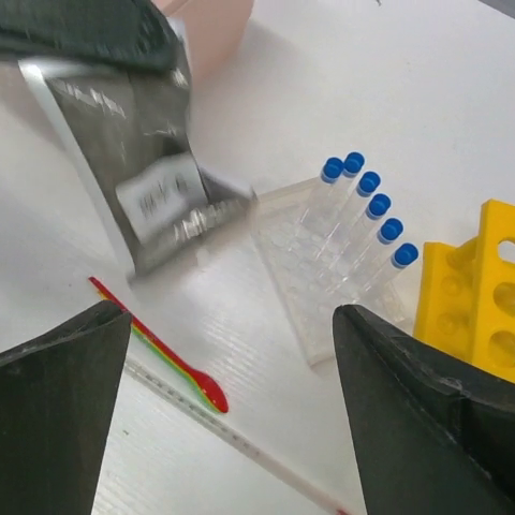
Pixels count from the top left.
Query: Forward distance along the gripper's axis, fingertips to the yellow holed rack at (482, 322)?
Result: Approximately 6 cm
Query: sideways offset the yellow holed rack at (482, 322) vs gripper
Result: Right by 15 cm
